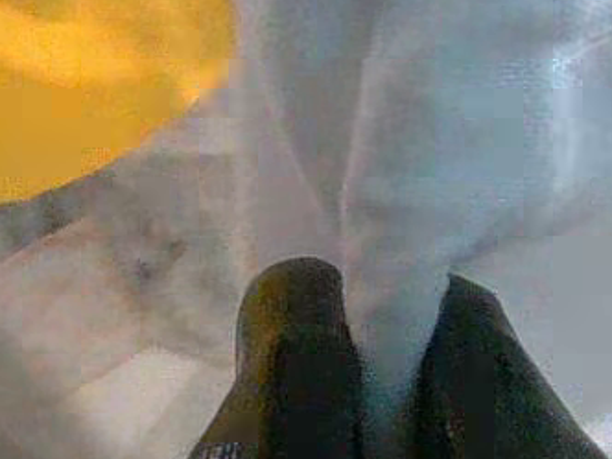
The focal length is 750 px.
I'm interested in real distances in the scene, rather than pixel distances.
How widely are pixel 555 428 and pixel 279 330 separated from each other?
26 mm

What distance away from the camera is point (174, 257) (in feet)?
2.909

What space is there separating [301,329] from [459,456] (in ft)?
0.062

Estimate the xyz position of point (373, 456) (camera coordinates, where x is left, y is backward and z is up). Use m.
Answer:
(-0.006, -0.068, -0.021)

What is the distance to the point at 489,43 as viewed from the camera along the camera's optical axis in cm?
7.4

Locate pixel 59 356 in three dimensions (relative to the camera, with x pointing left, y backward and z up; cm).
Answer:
(28.6, -86.8, -14.8)

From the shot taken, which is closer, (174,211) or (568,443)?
(568,443)

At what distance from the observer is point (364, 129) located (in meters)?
0.075

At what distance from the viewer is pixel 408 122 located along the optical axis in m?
0.073

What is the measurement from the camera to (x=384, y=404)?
70 mm

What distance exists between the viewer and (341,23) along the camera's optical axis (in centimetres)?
7.6

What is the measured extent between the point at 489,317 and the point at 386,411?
0.043ft

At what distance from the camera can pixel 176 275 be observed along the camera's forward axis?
87.6cm

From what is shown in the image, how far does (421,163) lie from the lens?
0.239 feet

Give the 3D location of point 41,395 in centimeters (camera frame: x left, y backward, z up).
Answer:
(30.4, -85.5, -19.1)

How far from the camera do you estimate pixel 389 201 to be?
0.238ft

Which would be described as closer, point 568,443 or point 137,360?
point 568,443

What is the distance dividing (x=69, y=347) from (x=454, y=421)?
0.865m

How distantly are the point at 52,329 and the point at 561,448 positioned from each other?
889mm
